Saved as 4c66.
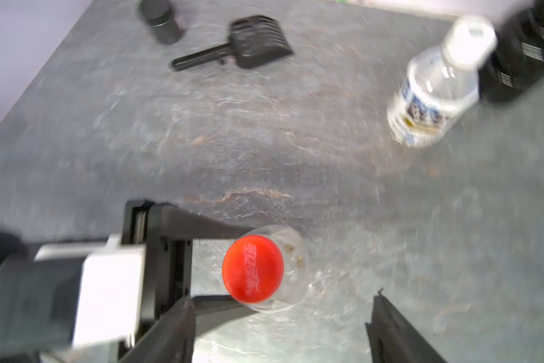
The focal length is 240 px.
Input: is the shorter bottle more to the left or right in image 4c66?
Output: right
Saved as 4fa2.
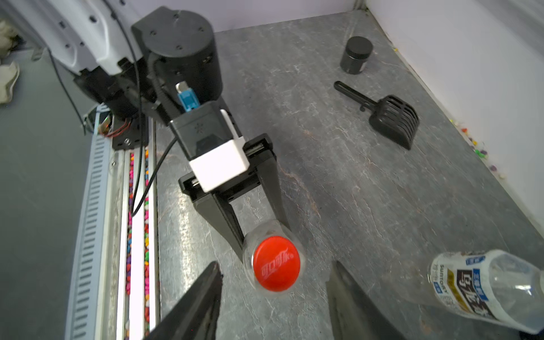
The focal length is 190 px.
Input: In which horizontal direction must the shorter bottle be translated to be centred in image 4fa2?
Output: left
